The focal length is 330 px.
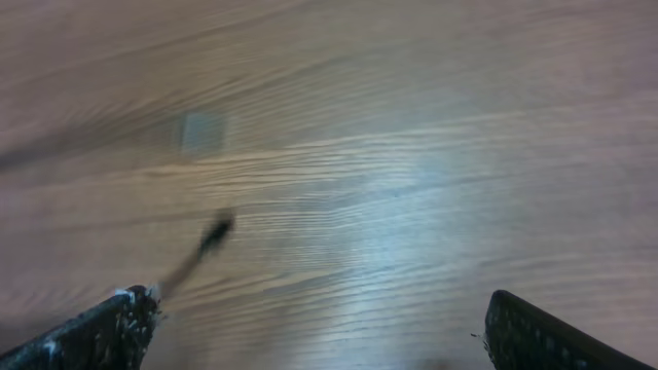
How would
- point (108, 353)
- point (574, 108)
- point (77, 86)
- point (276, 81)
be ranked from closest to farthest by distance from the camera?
1. point (108, 353)
2. point (574, 108)
3. point (276, 81)
4. point (77, 86)

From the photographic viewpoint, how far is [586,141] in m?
0.36

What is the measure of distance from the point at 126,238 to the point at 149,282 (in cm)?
7.5

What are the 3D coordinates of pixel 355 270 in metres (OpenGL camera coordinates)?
(0.034, -0.103, -0.392)

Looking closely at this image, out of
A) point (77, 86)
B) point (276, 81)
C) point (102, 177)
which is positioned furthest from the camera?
point (77, 86)

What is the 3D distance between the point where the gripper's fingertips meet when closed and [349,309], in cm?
31.2

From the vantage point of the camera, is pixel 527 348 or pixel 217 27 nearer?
pixel 527 348

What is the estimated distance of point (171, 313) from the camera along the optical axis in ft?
1.43

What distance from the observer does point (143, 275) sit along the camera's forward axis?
1.504 ft

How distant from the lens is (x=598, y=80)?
0.37 m

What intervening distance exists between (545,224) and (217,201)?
0.40 metres

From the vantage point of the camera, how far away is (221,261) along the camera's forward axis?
43.5 cm

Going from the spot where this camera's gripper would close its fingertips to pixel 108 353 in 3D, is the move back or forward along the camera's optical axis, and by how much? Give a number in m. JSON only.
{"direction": "back", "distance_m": 0.021}

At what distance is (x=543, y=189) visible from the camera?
362mm

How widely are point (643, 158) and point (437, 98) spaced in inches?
8.63

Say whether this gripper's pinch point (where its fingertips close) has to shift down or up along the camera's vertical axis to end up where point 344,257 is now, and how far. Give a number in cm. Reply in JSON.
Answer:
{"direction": "down", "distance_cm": 5.4}

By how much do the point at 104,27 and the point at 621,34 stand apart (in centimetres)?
76.2

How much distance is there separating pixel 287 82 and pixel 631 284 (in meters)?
0.45

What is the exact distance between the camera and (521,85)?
39.0 cm

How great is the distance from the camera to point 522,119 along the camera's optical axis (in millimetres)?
382

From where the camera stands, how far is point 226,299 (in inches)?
16.65

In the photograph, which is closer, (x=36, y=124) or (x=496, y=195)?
(x=496, y=195)

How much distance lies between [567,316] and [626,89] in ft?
0.83

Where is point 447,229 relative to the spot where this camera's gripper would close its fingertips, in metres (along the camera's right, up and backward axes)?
(0.138, -0.018, -0.282)

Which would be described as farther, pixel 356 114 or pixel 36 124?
pixel 36 124

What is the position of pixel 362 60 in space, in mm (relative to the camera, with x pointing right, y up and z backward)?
(49, 165, -447)

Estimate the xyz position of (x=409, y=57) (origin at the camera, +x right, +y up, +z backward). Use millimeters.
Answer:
(109, 163, -432)
